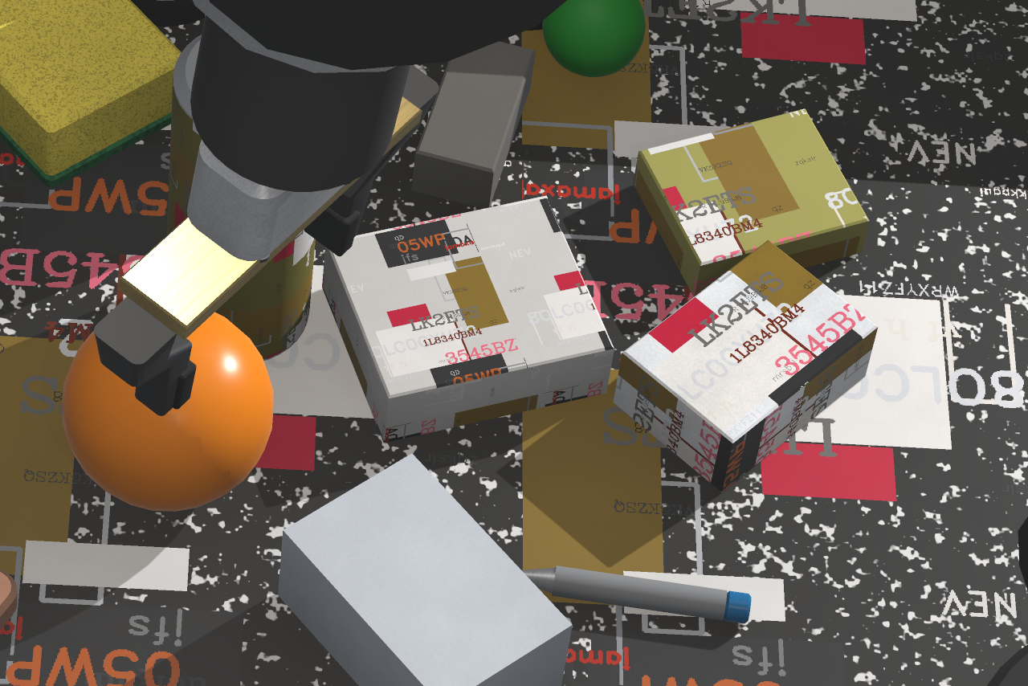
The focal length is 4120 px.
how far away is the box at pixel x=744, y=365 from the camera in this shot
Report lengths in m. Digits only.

1.48

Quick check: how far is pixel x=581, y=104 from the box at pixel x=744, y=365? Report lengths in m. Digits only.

0.16

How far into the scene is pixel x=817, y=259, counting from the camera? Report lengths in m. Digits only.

1.55

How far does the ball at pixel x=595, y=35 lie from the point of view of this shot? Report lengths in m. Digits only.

1.57

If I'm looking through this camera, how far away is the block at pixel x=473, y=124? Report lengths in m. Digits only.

1.55

